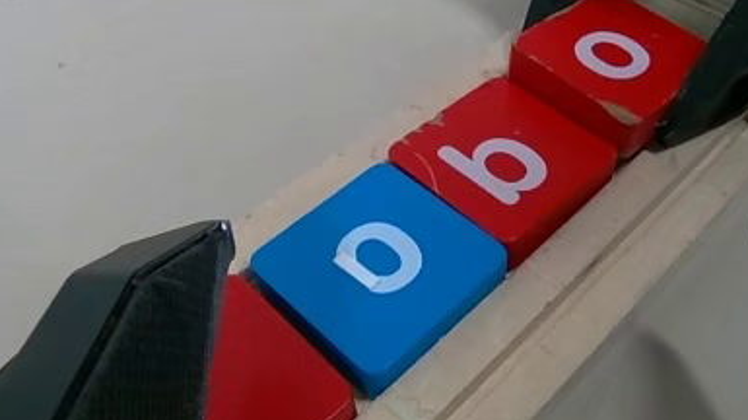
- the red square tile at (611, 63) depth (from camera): 146 mm
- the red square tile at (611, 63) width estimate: 31 mm
